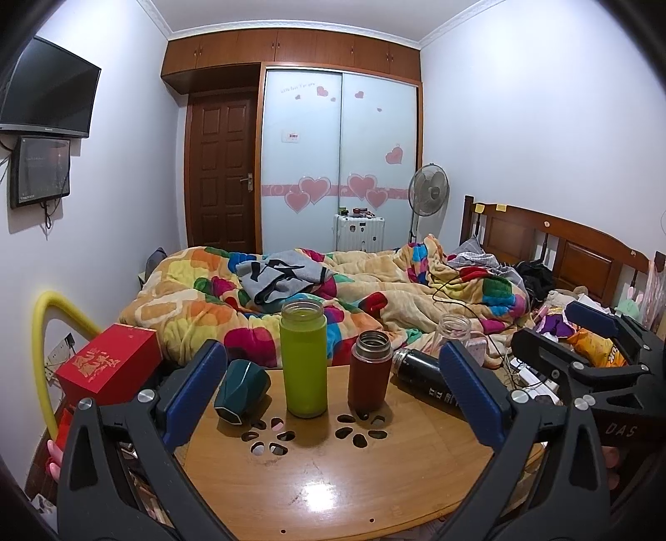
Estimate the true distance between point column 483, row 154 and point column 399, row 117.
1.02 metres
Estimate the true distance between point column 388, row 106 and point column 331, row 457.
2.59 metres
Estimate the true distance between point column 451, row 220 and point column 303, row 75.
1.85 metres
